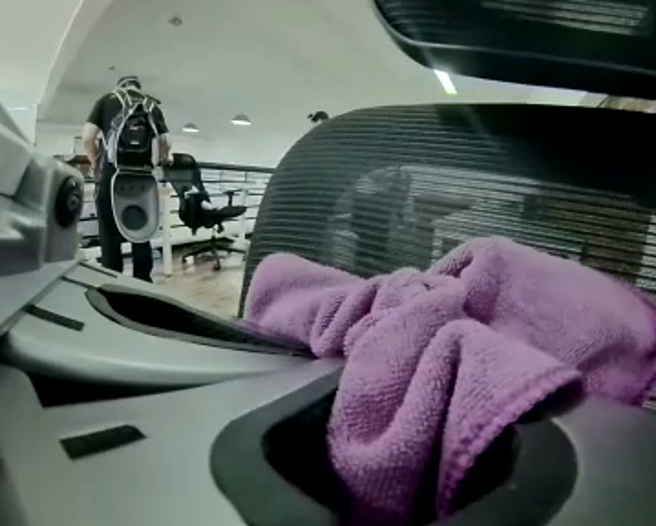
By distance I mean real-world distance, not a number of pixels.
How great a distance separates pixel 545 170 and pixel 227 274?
9.056 feet

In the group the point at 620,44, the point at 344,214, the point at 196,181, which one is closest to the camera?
the point at 620,44

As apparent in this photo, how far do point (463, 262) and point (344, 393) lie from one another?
6.5 centimetres

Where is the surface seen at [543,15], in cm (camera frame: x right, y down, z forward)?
(8.5, -10.5, 6.3)

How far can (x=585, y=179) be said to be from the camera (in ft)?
0.277

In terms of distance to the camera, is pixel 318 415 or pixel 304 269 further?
pixel 304 269

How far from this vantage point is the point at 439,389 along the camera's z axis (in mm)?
74

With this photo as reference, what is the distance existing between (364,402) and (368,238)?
94 millimetres

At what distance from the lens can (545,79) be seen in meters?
0.075

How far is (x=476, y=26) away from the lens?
8.0 centimetres

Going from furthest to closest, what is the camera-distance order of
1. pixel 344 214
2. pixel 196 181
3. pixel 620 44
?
pixel 196 181
pixel 344 214
pixel 620 44

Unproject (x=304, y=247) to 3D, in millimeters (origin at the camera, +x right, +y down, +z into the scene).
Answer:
(-15, -10, 179)

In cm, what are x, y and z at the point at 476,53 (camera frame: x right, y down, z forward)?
(5.9, -9.0, 8.5)

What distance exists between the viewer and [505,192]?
4.28 inches

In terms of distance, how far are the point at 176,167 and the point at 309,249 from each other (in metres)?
3.308

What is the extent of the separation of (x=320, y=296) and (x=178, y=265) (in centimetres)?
312.2

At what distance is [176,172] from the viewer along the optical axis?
2833 mm

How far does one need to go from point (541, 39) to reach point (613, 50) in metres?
0.031

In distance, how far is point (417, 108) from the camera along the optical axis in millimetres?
139

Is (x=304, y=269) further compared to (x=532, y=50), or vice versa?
(x=304, y=269)

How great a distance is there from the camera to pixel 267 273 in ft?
0.474

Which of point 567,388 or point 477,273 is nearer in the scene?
point 567,388

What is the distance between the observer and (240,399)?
0.078 meters
